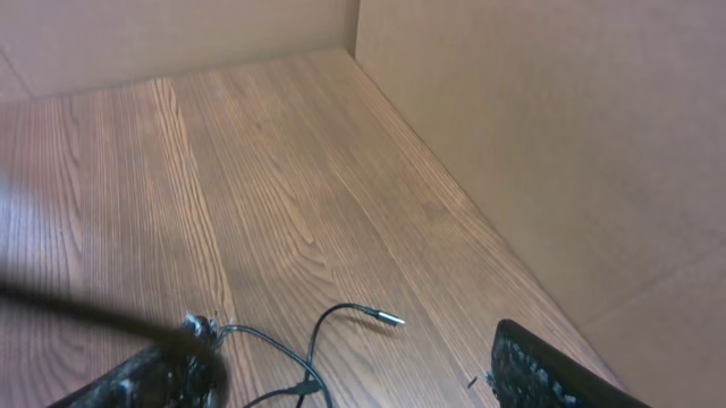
Comparing how far pixel (x=300, y=296) and pixel (x=337, y=113) are from the camera, the nearer is pixel (x=300, y=296).
Comparing how far pixel (x=374, y=19) and pixel (x=631, y=133) are from the camera, the nearer is pixel (x=631, y=133).
The z-distance from the camera to pixel (x=376, y=252) is 512 millimetres.
The estimated depth of pixel (x=515, y=143) from the camera is 474 millimetres.
The camera's distance to pixel (x=38, y=384) comes out to 380 millimetres.
Between pixel (x=337, y=113) and pixel (x=38, y=384), the distance is 561 millimetres.
The distance of pixel (x=376, y=252) from pixel (x=631, y=133) is about 318 millimetres.
A string stretched from pixel (x=374, y=19) to pixel (x=300, y=296) would measure 539 millimetres.
